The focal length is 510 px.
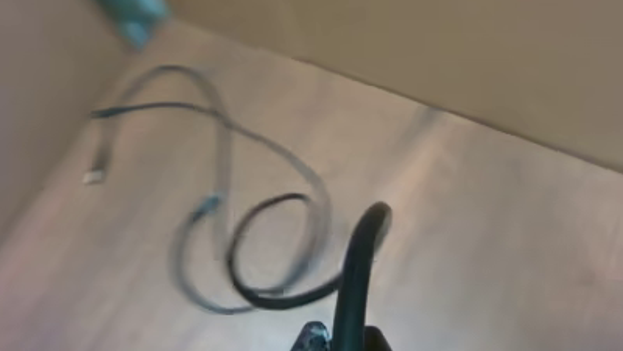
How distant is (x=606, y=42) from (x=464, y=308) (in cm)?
26.9

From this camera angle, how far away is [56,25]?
565 millimetres

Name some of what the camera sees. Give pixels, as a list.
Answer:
- black strand [362,269]

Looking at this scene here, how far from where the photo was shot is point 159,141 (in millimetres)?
621

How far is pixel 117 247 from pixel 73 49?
0.232 meters

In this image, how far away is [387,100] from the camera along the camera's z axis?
0.580m

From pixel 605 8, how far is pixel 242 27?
413 mm

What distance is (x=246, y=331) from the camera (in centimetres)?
51.5

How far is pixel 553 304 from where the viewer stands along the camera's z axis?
464 millimetres

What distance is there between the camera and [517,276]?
1.573ft

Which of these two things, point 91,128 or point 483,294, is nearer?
point 483,294

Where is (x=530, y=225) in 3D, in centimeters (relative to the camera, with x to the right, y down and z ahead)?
(22.2, 5.1, 49.5)

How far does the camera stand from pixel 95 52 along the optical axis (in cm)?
62.6

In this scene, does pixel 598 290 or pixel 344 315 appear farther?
pixel 598 290

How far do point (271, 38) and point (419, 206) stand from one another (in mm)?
267

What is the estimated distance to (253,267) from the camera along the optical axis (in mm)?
539

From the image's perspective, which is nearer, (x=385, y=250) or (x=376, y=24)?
(x=376, y=24)

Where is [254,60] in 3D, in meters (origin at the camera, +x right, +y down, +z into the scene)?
(-0.070, -0.144, 0.638)
